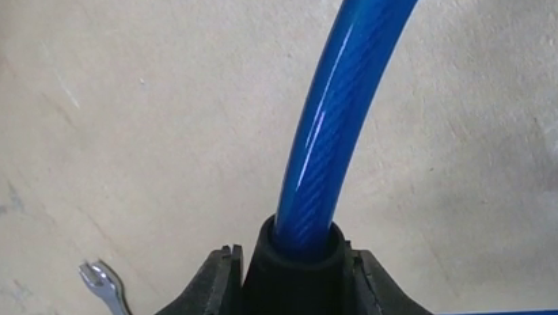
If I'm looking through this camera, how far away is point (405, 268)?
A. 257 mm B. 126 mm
A. 257 mm
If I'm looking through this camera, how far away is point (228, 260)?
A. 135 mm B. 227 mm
A. 135 mm
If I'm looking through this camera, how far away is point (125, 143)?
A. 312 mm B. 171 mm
A. 312 mm
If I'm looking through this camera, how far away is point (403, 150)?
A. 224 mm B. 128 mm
A. 224 mm
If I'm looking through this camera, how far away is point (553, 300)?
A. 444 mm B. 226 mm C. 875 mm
B. 226 mm
